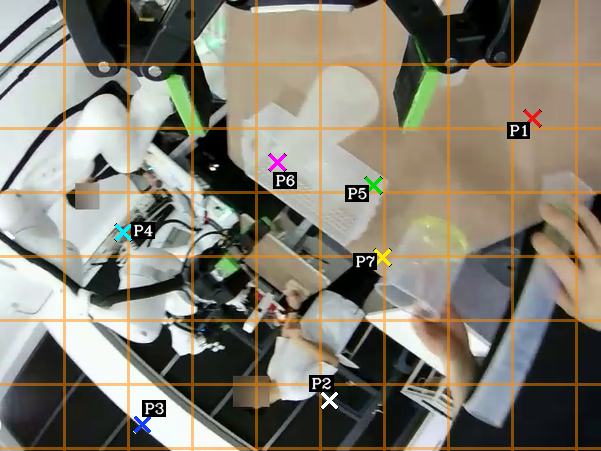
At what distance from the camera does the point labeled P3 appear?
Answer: Roughly 3375 millimeters.
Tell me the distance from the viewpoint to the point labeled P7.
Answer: 850 millimeters.
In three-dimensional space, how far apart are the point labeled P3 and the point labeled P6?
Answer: Approximately 4410 millimeters.
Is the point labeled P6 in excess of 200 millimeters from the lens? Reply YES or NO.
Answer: YES
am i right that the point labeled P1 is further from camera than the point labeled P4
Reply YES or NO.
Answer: NO
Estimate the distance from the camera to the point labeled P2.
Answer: Approximately 4027 millimeters.
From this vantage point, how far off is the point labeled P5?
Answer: 570 millimeters.
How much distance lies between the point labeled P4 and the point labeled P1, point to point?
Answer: Best guess: 4862 millimeters.
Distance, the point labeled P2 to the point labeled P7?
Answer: About 3906 millimeters.
